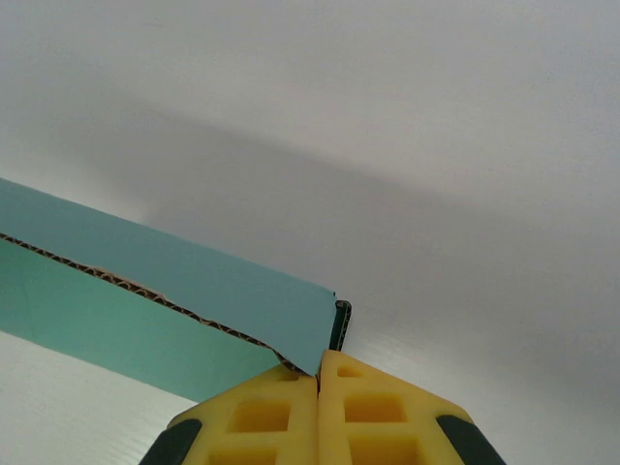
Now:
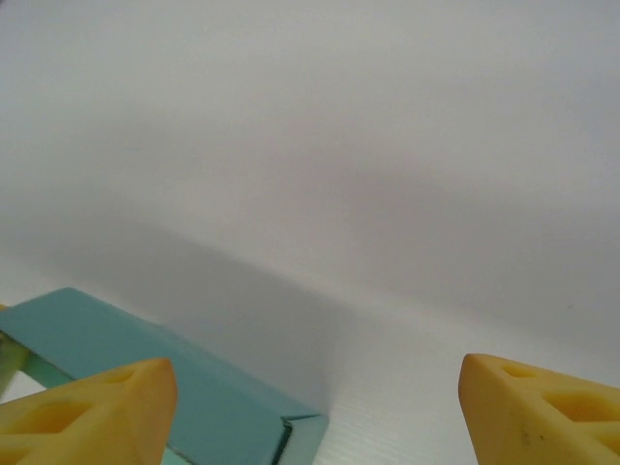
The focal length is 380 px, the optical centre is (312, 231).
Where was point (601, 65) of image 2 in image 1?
out of view
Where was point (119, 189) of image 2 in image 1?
[141, 82]
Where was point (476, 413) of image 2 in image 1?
on the gripper
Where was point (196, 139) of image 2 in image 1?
[241, 24]
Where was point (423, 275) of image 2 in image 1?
[542, 217]
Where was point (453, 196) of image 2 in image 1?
[587, 118]
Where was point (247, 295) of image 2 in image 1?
[306, 226]
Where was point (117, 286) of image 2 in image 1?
[139, 202]
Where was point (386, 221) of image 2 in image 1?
[493, 145]
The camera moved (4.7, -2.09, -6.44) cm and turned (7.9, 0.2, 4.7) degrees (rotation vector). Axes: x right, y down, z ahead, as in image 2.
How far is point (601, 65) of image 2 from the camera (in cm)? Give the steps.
In image 1: out of view, so can't triangulate
Depth by eye: about 31.9 cm
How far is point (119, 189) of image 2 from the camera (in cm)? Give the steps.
In image 1: (141, 82)
Lens distortion: small
With the camera's turn undone = (141, 82) rotated by (-7.9, -0.2, -4.7) degrees = (137, 153)
Disparity in y = 153 - 189 = -36 px
Pixels from centre = 153 - 231 = -78 px
Depth = (focal length * move down - pixels from centre * move ahead) / disparity = (380 * (-2.09) - (-78) * (-6.44)) / (-36) = (-794.2 - 502.32) / (-36) = -1296.52 / (-36) = 36.0 cm
